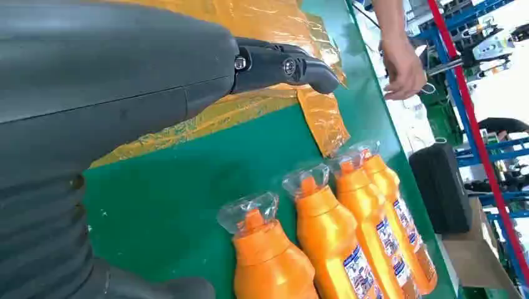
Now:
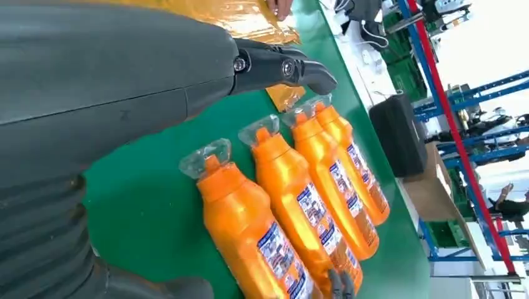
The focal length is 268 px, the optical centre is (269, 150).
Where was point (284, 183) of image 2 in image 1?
[330, 245]
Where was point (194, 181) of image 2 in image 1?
[230, 236]
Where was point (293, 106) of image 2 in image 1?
[338, 152]
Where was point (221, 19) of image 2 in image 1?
hidden
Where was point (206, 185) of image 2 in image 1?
[244, 245]
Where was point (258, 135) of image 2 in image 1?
[304, 185]
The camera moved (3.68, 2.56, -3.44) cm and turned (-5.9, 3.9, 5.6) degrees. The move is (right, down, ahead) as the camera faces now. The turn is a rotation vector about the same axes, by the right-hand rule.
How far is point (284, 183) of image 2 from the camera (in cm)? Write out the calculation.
In image 1: (330, 245)
Lens distortion: small
Without the rotation = (330, 245) rotated by (5.9, -3.9, -5.6) degrees = (317, 209)
Parallax in x = 317 - 284 = 33 px
Pixels from centre = 317 - 269 = 48 px
Depth = (focal length * move right - pixels from centre * move ahead) / parallax = (268 * 3.68 - 48 * (-3.44)) / 33 = (986.24 - (-165.12)) / 33 = 1151.36 / 33 = 34.9 cm
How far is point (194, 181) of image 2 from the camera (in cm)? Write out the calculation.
In image 1: (230, 236)
Lens distortion: small
Without the rotation = (230, 236) rotated by (5.9, -3.9, -5.6) degrees = (220, 211)
Parallax in y = 211 - 181 = 30 px
Pixels from centre = 211 - 150 = 61 px
Depth = (focal length * move down - pixels from centre * move ahead) / parallax = (268 * 2.56 - 61 * (-3.44)) / 30 = (686.08 - (-209.84)) / 30 = 895.92 / 30 = 29.9 cm
